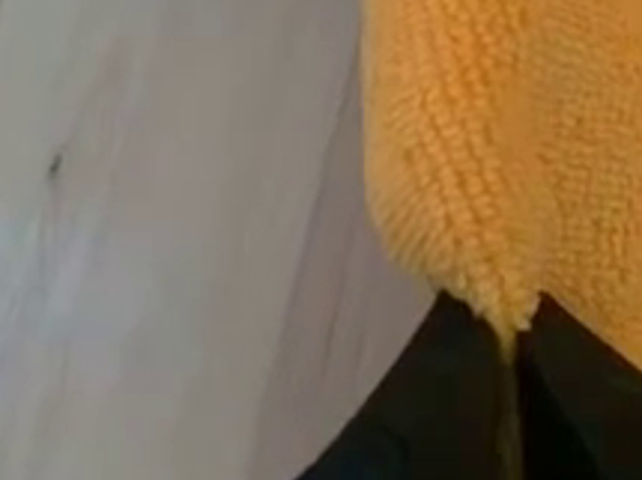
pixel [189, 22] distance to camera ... 199mm
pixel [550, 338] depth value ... 90mm
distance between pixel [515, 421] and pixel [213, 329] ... 102mm
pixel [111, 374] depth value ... 191mm
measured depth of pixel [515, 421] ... 87mm
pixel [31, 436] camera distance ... 198mm
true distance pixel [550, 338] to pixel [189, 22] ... 131mm
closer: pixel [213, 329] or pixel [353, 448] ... pixel [353, 448]
